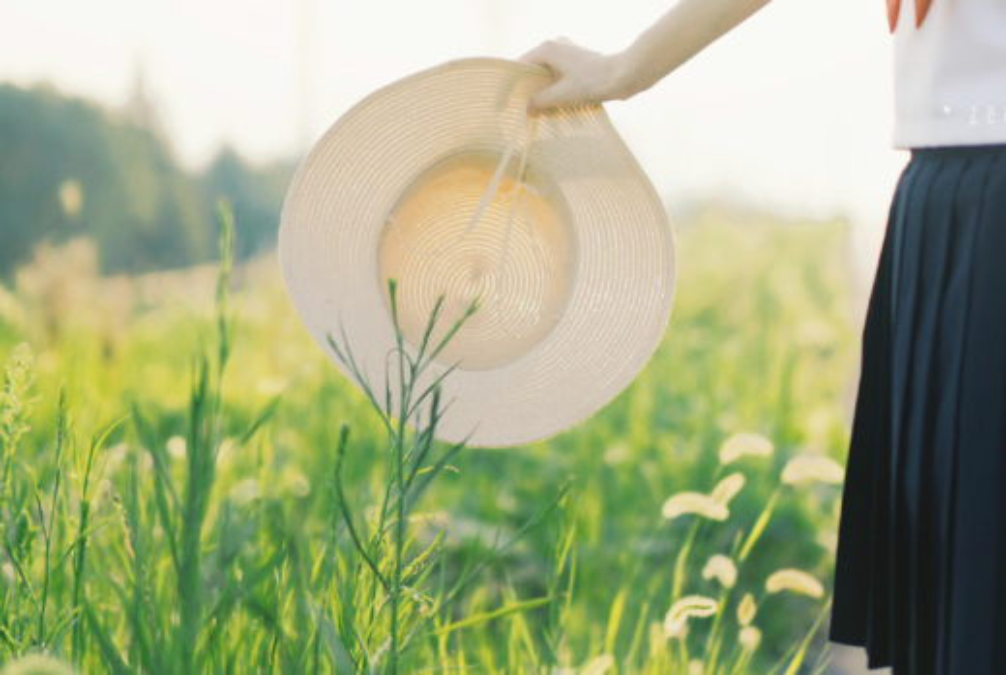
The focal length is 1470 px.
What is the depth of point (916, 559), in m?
1.283
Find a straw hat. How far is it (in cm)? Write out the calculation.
Position in the image: (484, 240)
Edge pixels: (318, 144), (647, 356)
Size in the image = sqrt((647 - 318)^2 + (356 - 144)^2) = 391 px
Real size ≈ 39.0 cm
Distance = focal length * real size / size in the image = 1470 * 39.0 / 391 = 146.6 cm
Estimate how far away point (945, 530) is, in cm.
125.6
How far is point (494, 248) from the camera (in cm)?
150.6
